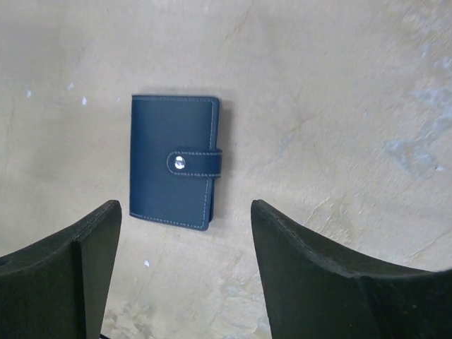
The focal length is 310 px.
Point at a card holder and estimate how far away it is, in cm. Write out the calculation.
Location: (175, 153)
Endpoints: (174, 224), (177, 96)
Apparent span = sqrt((177 - 174)^2 + (224 - 96)^2) = 128 px
Actual span: about 10.2 cm
Distance from the camera = focal length * actual span / apparent span = 310 * 10.2 / 128 = 24.7 cm
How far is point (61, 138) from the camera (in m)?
0.308
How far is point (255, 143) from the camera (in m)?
0.239
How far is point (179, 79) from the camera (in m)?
0.256
